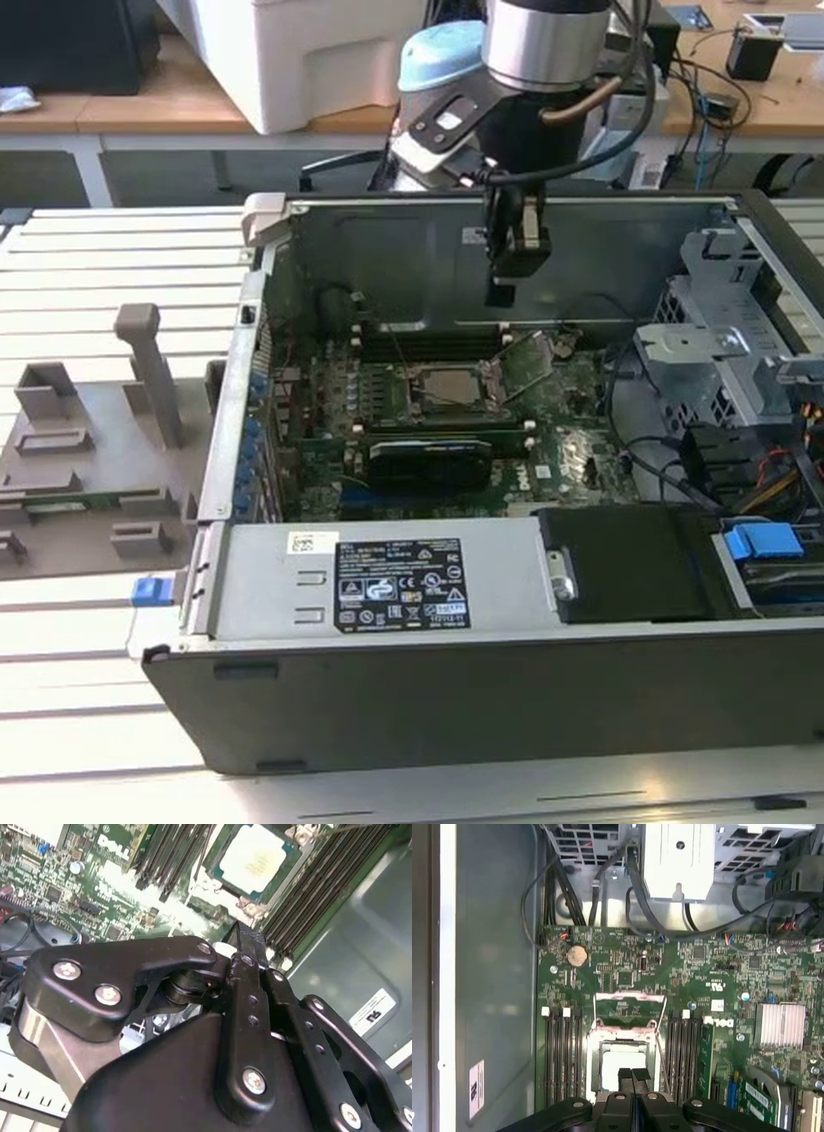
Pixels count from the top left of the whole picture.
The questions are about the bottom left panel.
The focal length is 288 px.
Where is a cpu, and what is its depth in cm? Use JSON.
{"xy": [254, 856], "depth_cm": 23.0}
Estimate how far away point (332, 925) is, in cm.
26.0
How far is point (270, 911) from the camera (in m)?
0.258
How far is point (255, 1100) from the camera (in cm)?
6.0
